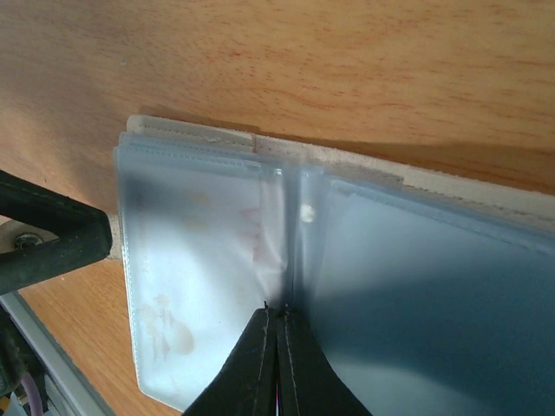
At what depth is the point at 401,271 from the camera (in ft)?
0.24

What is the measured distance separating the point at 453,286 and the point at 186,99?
0.296ft

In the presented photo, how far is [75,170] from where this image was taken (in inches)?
6.64

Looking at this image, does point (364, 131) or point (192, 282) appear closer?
point (364, 131)

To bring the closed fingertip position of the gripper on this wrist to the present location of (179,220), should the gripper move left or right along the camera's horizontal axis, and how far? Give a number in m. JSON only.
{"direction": "left", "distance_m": 0.032}

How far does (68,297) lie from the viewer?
0.21 m

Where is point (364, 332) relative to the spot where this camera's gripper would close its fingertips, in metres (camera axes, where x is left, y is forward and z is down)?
(-0.021, -0.013, -0.003)

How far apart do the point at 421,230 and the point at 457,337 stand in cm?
2.4

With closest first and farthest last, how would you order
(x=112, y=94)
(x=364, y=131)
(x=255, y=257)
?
(x=364, y=131)
(x=255, y=257)
(x=112, y=94)

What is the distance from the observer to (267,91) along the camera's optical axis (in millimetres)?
88

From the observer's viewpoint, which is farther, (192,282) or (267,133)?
(192,282)

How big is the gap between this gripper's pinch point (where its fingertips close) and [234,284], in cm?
1.7

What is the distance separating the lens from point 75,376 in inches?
10.44

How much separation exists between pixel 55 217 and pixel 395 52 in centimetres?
10.8

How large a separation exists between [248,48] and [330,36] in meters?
0.02

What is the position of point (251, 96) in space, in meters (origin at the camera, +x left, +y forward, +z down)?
(0.006, 0.091, -0.029)

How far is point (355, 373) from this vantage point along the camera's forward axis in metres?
0.09

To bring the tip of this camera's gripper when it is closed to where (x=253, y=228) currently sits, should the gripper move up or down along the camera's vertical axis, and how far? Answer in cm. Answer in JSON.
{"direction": "up", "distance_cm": 2.8}

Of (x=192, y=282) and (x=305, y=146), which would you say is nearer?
(x=305, y=146)

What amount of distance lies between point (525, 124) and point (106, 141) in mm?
144

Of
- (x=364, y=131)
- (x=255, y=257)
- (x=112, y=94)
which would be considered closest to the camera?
(x=364, y=131)

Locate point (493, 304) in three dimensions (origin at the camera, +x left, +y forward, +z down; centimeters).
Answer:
(-4.1, 6.4, 1.9)

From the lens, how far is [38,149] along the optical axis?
193 mm

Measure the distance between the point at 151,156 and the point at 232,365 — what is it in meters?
0.08

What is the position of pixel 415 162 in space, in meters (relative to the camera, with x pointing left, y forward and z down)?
(-0.029, 0.069, -0.009)

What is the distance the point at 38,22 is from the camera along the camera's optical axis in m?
0.16

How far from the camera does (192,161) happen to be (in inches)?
4.00
